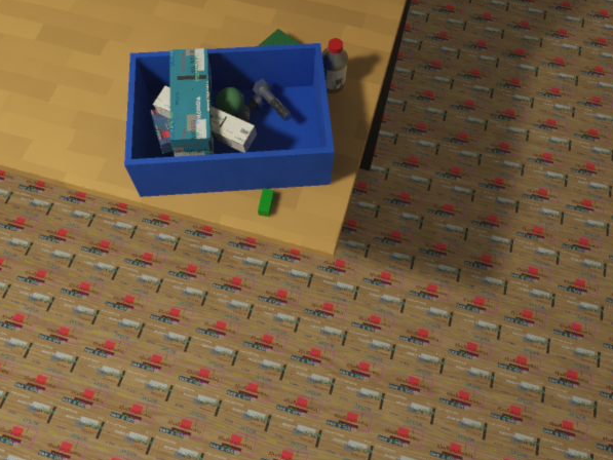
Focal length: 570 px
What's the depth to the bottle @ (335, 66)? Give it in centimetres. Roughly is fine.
Looks like 118 centimeters.

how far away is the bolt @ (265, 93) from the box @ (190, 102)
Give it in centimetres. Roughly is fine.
I get 19 centimeters.

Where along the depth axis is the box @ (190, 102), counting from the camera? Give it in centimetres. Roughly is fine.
Close to 106 centimeters.

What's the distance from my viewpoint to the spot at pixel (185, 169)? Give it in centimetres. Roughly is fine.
It's 106 centimeters away.

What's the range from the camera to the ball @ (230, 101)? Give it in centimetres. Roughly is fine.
Its depth is about 112 centimeters.

